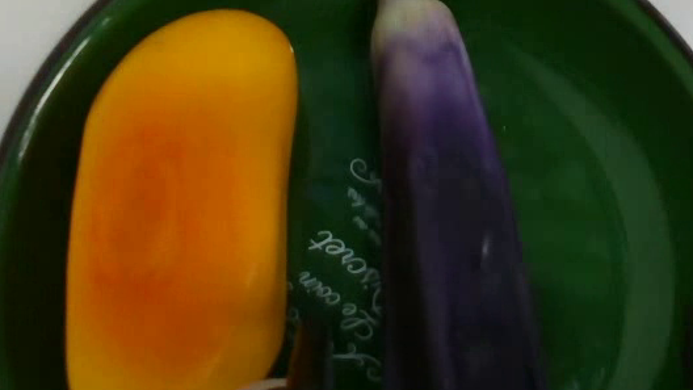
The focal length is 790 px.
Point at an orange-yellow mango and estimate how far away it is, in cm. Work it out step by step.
Pixel: (177, 217)
Edge pixels: (70, 221), (286, 233)
Size in pixels = √((286 − 70)² + (233 − 221)²) = 216 px
True size ≈ 5.9 cm
Depth = focal length × true size ÷ size in pixels = 790 × 5.9 ÷ 216 = 21.6 cm
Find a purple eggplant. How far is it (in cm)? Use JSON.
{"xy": [453, 255], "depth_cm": 21.2}
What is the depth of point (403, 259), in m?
0.22
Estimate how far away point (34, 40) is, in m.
0.26
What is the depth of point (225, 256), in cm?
21.4
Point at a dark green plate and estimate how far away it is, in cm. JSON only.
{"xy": [637, 189], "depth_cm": 26.7}
